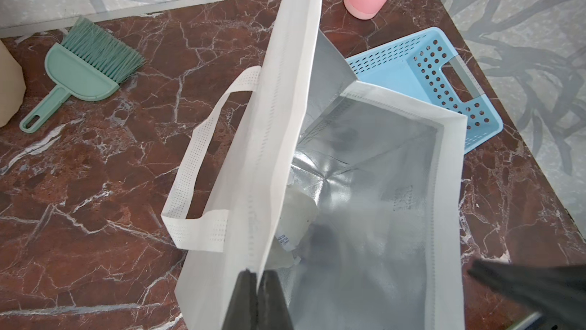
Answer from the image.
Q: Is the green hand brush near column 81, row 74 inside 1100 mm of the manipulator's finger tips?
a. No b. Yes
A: b
